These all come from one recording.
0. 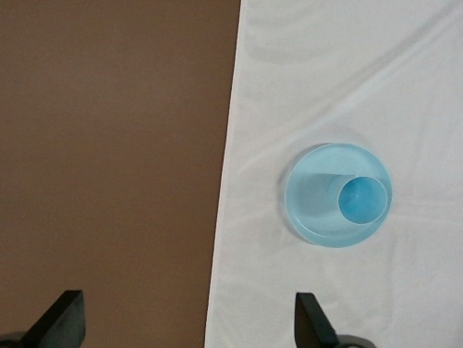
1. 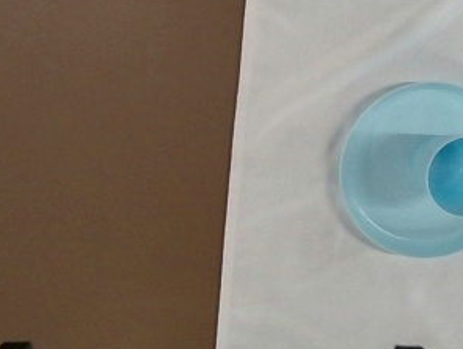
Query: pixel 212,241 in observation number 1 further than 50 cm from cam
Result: yep
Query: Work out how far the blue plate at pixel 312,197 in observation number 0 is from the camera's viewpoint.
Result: The photo places the blue plate at pixel 312,197 in observation number 0 at a depth of 64.1 cm.
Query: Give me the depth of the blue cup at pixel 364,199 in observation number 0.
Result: The depth of the blue cup at pixel 364,199 in observation number 0 is 60.0 cm.
